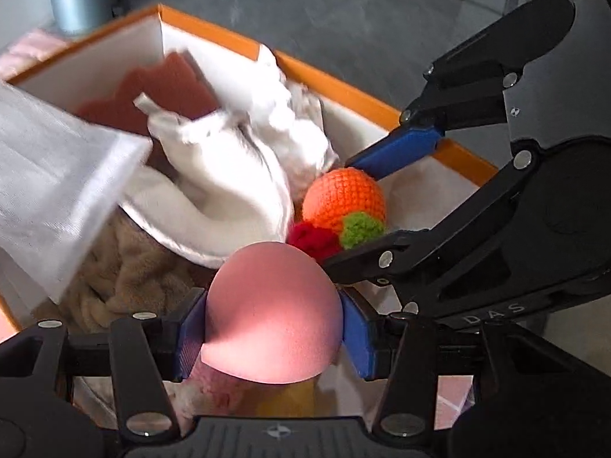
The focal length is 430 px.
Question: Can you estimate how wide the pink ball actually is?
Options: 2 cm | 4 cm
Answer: 4 cm

